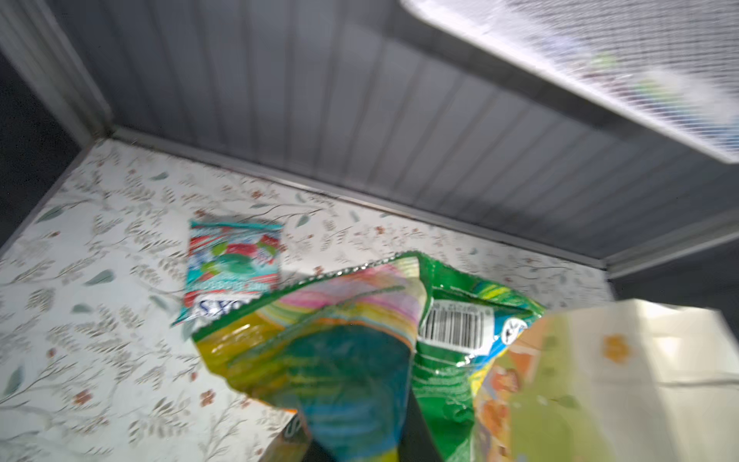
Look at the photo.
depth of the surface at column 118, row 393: 12.0 inches
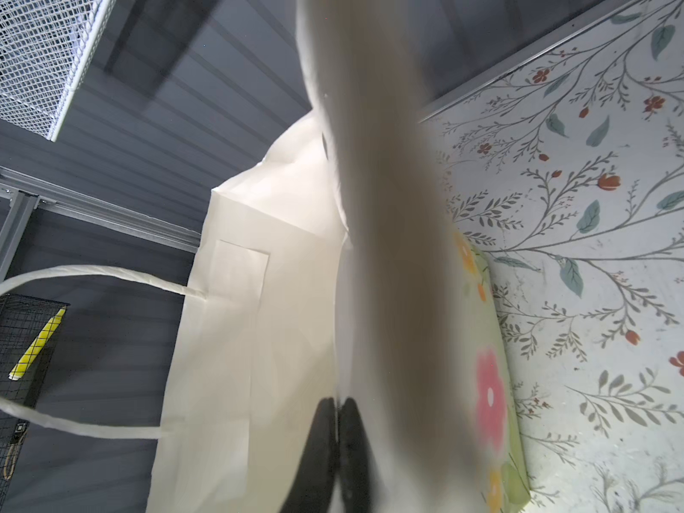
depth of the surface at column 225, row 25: 13.5 inches
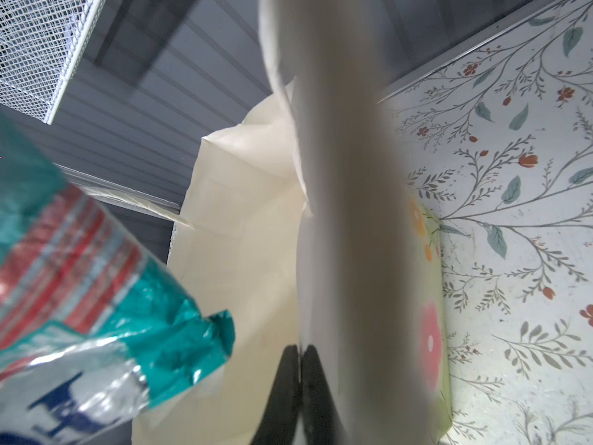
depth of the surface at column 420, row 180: 13.5 inches
